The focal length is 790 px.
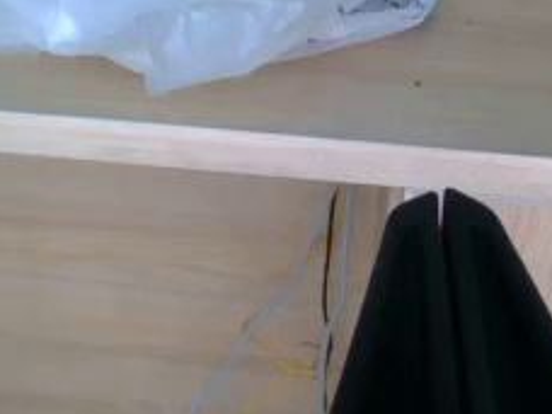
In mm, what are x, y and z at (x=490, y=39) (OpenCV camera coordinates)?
(97, -76, 357)

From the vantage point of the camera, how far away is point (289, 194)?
2.764 ft

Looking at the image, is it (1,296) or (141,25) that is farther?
(1,296)

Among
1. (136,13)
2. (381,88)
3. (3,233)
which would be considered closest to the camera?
(136,13)

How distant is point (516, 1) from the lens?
395mm

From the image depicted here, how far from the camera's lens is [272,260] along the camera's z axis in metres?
0.888

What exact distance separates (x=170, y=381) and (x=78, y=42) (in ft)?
2.629

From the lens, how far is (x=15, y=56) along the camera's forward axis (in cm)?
35.1

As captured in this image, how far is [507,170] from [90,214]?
0.666 m

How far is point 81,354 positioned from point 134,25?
32.10 inches

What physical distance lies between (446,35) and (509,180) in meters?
0.102

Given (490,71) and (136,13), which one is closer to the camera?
(136,13)

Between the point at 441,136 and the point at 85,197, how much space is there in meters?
0.638

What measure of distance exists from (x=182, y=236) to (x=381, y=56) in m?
0.570

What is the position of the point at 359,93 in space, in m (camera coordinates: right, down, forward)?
(0.033, -0.045, 0.321)

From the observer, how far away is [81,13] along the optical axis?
27.3cm

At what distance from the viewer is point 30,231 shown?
0.914 m

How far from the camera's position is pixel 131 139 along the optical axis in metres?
0.305

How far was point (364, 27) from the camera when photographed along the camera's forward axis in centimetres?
34.8

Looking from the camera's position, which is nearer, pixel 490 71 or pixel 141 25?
pixel 141 25

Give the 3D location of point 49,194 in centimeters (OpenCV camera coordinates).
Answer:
(-24.0, -1.0, 88.2)

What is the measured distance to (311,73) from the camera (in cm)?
33.4

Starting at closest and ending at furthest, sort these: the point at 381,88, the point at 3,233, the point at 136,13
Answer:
the point at 136,13 < the point at 381,88 < the point at 3,233
